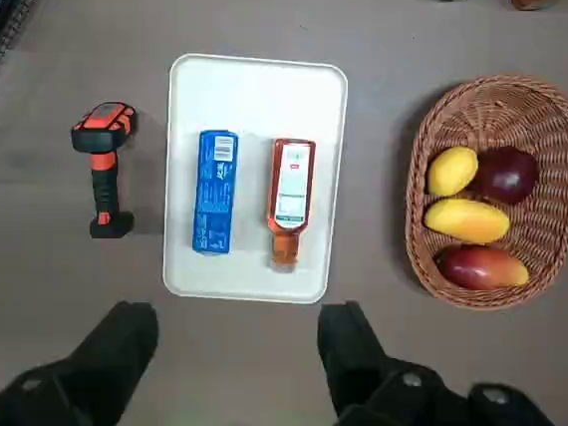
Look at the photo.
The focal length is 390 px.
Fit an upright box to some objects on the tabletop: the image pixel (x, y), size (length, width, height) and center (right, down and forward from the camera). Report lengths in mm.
1. orange black power drill: [102, 131], [185, 65, 93], [-247, -63, 533] mm

